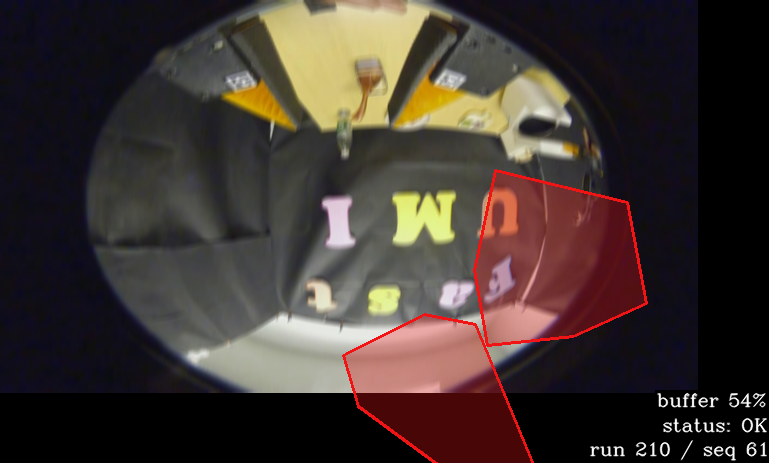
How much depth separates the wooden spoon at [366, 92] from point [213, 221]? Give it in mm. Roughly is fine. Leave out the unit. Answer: 213
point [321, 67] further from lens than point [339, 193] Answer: No.
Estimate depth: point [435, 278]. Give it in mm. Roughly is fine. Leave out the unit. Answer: 837
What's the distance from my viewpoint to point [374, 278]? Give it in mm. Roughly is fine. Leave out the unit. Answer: 909
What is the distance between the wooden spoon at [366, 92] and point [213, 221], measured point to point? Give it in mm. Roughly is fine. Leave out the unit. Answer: 811
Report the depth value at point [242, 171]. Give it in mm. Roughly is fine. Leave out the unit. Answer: 803
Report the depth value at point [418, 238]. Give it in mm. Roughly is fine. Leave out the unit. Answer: 885
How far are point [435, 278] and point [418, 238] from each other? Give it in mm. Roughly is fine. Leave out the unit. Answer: 319
